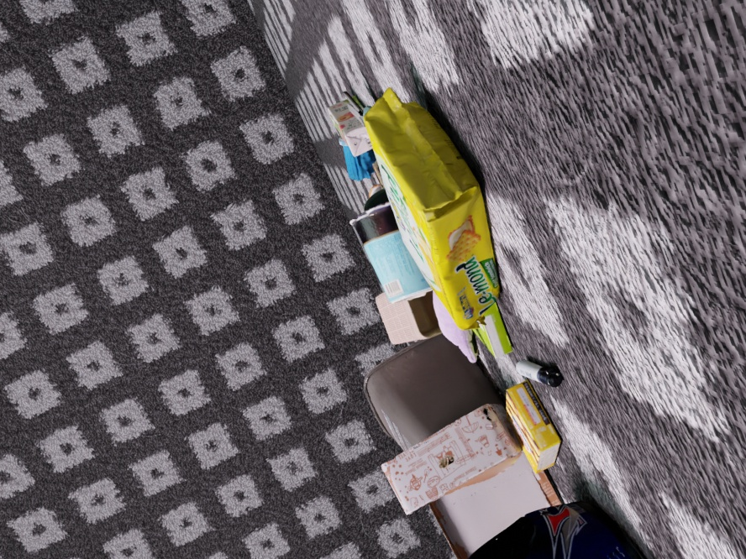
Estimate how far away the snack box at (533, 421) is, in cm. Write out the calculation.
Edges: (512, 386), (552, 466)
Real size ≈ 11.4 cm
Size in pixels = √((552 − 512)² + (466 − 386)²) = 89 px
Focal length ≈ 770 px
Depth = focal length × real size / size in pixels = 770 × 11.4 / 89 = 98.6 cm
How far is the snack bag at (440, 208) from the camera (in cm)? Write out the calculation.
Edges: (390, 88), (472, 328)
Real size ≈ 26.5 cm
Size in pixels = √((472 − 390)² + (328 − 88)²) = 254 px
Depth = focal length × real size / size in pixels = 770 × 26.5 / 254 = 80.3 cm
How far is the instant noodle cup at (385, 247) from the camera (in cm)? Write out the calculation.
Edges: (367, 210), (411, 299)
Real size ≈ 12.8 cm
Size in pixels = √((411 − 367)² + (299 − 210)²) = 99 px
Depth = focal length × real size / size in pixels = 770 × 12.8 / 99 = 99.6 cm
